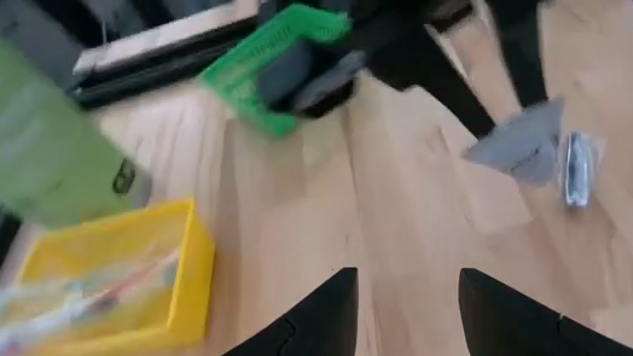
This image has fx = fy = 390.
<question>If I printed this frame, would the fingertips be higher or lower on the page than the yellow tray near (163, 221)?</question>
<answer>The fingertips are lower in the frame.</answer>
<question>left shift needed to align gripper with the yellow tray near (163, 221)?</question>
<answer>Yes</answer>
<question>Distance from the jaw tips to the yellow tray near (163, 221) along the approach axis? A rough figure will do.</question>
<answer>The yellow tray near (163, 221) lies ahead of the gripper tips, along the gripper axis, by 22 cm.</answer>
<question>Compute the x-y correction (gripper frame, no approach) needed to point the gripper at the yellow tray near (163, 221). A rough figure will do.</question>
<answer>The alignment correction needed for the yellow tray near (163, 221) in the end effector's frame is 19 cm left and 6 cm down.</answer>
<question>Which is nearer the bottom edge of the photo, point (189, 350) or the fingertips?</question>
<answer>Point (189, 350) is closer to the bottom edge than the fingertips.</answer>
